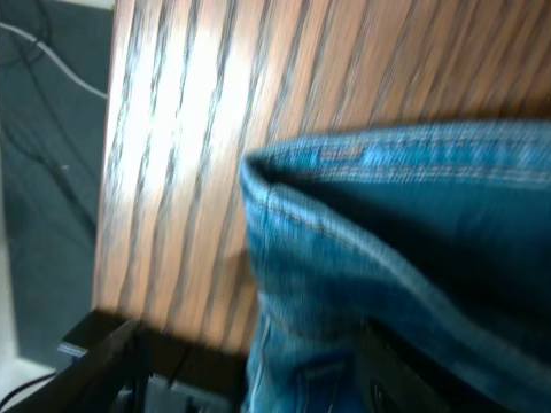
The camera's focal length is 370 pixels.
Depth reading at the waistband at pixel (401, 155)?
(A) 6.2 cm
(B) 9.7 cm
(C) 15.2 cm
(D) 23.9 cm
(B)
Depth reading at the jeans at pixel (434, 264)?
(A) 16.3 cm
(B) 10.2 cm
(B)
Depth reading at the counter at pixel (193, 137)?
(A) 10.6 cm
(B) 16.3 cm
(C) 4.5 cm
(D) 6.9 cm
(A)
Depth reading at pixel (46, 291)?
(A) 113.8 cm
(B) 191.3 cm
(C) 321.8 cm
(A)
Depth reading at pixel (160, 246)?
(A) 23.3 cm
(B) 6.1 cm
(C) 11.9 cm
(C)
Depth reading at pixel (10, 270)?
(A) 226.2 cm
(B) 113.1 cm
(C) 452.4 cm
(B)
